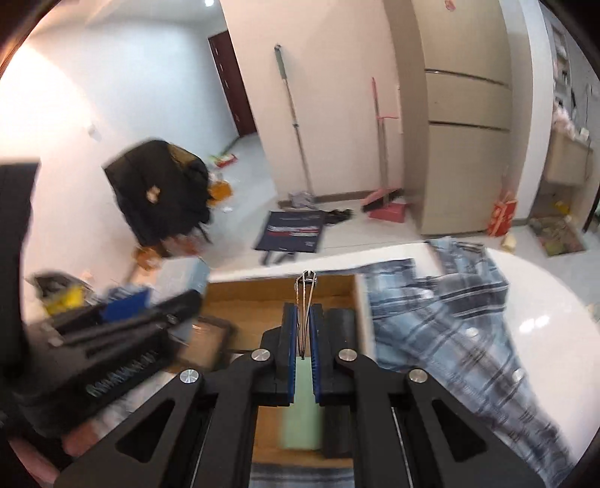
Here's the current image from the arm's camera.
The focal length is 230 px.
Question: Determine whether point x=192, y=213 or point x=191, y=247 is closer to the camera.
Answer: Point x=192, y=213.

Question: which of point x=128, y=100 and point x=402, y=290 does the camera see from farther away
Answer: Point x=128, y=100.

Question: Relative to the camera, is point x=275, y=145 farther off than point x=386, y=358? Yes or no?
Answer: Yes.

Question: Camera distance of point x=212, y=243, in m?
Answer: 1.67 meters.

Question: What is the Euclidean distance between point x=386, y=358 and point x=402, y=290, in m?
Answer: 0.08 meters.

